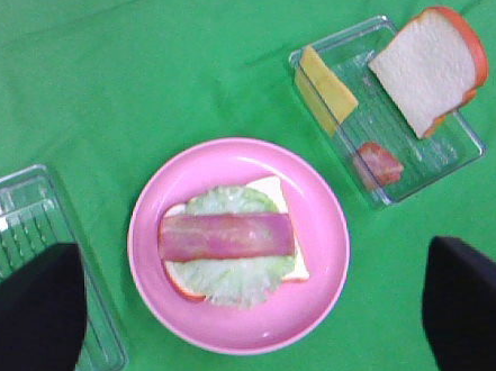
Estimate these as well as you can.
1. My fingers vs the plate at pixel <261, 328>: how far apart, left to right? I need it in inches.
0.5 right
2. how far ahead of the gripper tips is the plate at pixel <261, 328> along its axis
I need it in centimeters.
31.4
